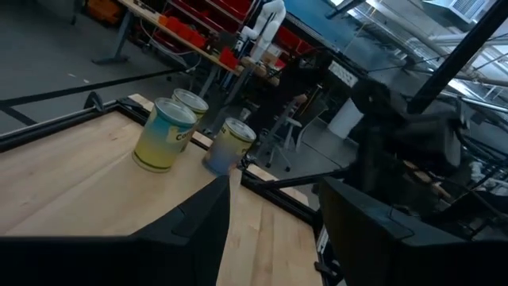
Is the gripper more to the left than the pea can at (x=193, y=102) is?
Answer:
no
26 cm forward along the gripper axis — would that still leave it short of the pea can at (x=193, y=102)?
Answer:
yes
